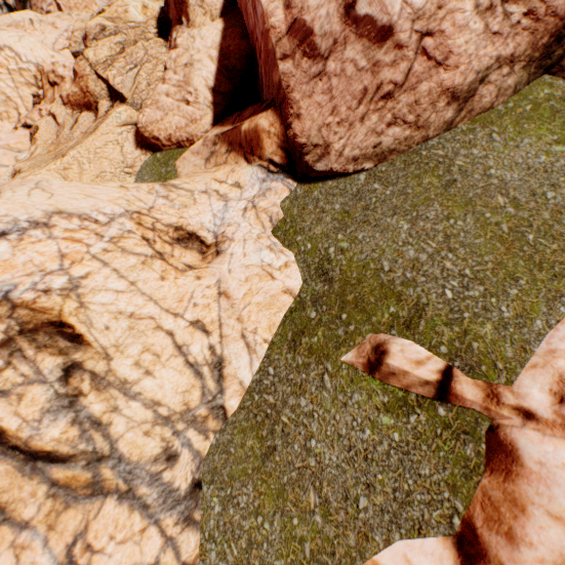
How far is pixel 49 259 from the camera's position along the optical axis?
328 centimetres

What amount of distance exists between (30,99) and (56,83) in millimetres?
13563

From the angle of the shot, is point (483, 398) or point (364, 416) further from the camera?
point (364, 416)

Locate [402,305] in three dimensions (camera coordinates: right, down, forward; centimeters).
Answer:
(128, 24, 340)

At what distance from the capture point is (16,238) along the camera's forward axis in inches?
129

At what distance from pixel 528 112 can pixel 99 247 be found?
5.27 metres

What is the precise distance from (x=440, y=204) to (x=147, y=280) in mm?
3441

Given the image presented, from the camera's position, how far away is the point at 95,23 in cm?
774

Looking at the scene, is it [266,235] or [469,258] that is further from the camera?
[266,235]

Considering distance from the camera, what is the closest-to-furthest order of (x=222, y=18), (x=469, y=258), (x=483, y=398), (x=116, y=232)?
(x=483, y=398) → (x=469, y=258) → (x=116, y=232) → (x=222, y=18)

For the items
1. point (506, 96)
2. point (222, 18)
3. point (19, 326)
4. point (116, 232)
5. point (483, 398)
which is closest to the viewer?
point (483, 398)

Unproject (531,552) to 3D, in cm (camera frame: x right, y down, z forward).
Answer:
(180, 194, 222)

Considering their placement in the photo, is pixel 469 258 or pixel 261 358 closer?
pixel 469 258

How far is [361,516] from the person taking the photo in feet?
9.49

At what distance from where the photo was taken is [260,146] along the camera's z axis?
16.7 feet

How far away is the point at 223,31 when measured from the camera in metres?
6.32

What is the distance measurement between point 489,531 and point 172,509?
9.22ft

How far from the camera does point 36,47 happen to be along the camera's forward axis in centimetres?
3694

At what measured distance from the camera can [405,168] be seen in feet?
13.9

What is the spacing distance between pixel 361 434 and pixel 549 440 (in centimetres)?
151

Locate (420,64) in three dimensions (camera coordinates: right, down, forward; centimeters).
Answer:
(176, -276, 413)

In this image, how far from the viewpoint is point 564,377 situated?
2578 mm

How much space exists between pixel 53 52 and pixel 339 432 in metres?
51.0
